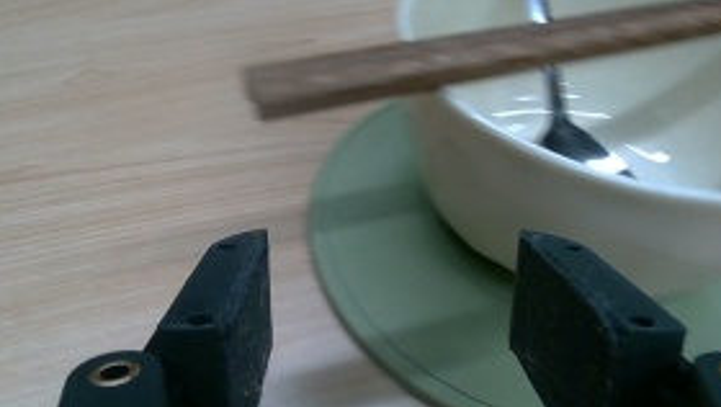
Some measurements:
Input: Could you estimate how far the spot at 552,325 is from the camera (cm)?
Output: 8.7 cm
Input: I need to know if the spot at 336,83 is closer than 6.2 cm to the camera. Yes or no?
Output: No
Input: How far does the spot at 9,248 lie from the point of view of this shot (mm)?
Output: 175 mm
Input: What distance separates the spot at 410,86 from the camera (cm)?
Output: 11.0 cm
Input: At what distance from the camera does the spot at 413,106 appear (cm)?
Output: 14.1 cm
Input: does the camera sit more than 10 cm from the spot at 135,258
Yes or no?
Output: Yes
